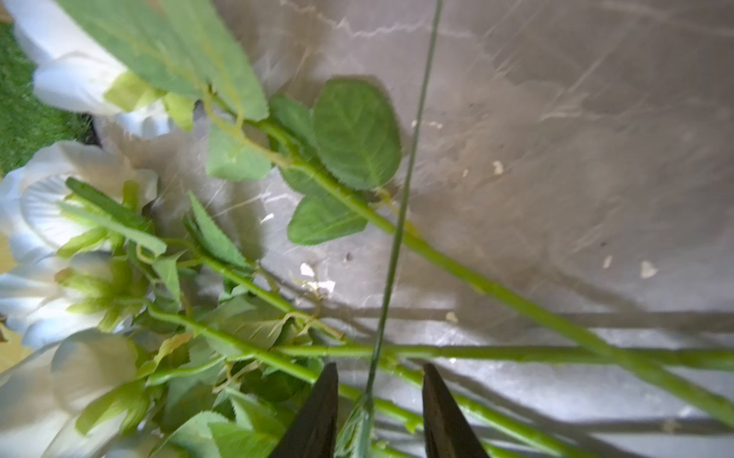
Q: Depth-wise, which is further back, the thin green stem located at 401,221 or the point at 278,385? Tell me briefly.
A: The point at 278,385, by depth.
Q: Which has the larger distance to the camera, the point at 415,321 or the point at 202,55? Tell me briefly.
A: The farther one is the point at 415,321.
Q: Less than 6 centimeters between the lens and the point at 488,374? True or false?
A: false
